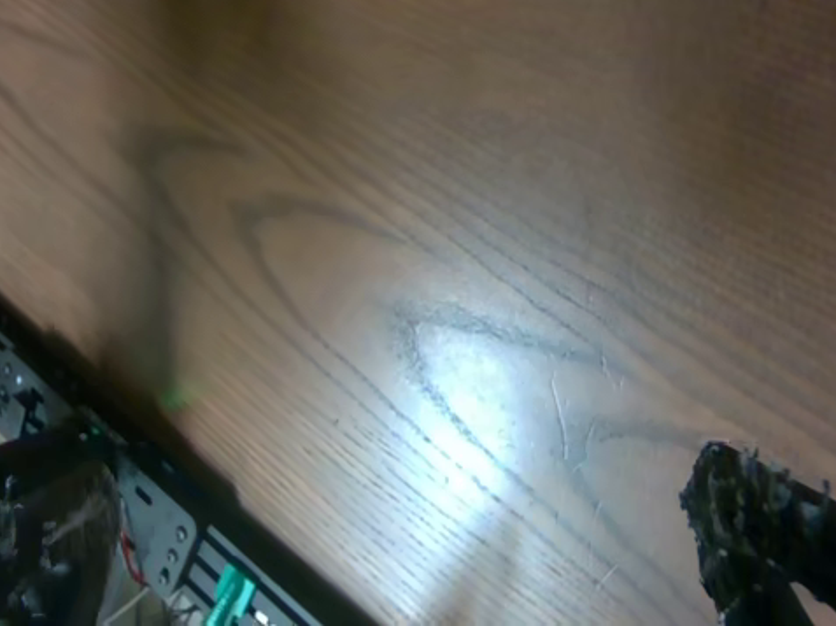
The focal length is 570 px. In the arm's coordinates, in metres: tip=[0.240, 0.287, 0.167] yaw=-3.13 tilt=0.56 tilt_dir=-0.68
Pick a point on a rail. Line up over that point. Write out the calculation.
Rail: at (62, 416)
Spot straight below the gripper: (562, 356)
Error right in the picture ≈ -0.315 m
Error up in the picture ≈ -0.063 m
Picture right, in the arm's axes = (cos(yaw), sin(yaw)) = (cos(-3.13), sin(-3.13)) = (-1.000, -0.012)
Picture up, in the arm's axes = (-sin(yaw), cos(yaw)) = (0.012, -1.000)
Move = error right × picture right + error up × picture up = -0.315 × (-1.000, -0.012) + (-0.063) × (0.012, -1.000) = (0.314, 0.067) m
Goal = tip + move = (0.240, 0.287) + (0.314, 0.067) = (0.554, 0.354) m
Length of the move = √(0.314² + 0.067²) = 0.321 m
Lined up already (within 0.02 m)? 0.321 ≥ 0.02, so no
